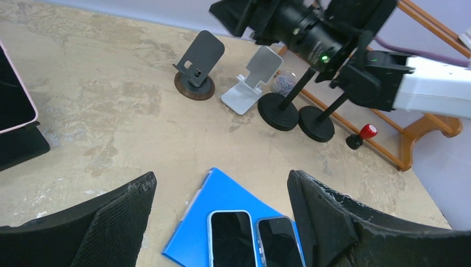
As seen in the photo, from the white folding stand @ (x=242, y=95) the gripper is off to the left.
The phone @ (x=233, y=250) is the target; the vertical direction the white folding stand @ (x=242, y=95) needs to travel in the image is down.
Pushing the white folding stand @ (x=242, y=95) to the phone moves it, in depth from the camera, closer
